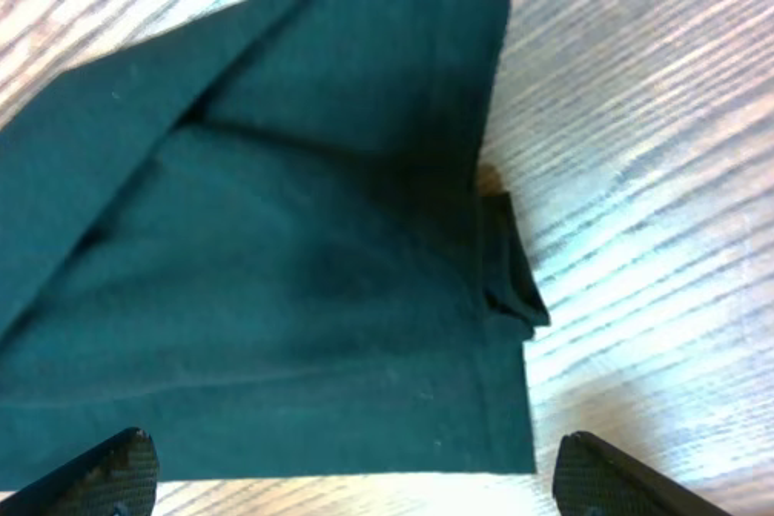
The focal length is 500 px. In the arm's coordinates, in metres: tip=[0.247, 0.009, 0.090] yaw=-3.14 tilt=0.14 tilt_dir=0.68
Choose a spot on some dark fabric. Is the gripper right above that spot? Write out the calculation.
Dark fabric: pixel (211, 266)
Spot straight below the gripper: (384, 245)
Offset right in the picture ≈ -0.067 m
Offset up in the picture ≈ -0.016 m
Picture right, in the arm's axes = (cos(yaw), sin(yaw)) = (cos(-3.14), sin(-3.14)) = (-1.000, -0.002)
Picture up, in the arm's axes = (-sin(yaw), cos(yaw)) = (0.002, -1.000)
Move = offset right × picture right + offset up × picture up = -0.067 × (-1.000, -0.002) + (-0.016) × (0.002, -1.000) = (0.067, 0.016) m
Target = tip + move = (0.247, 0.009) + (0.067, 0.016) = (0.314, 0.025) m
Distance to move = √(0.067² + 0.016²) = 0.069 m
Lined up (within 0.02 m)? 0.069 ≥ 0.02, so no
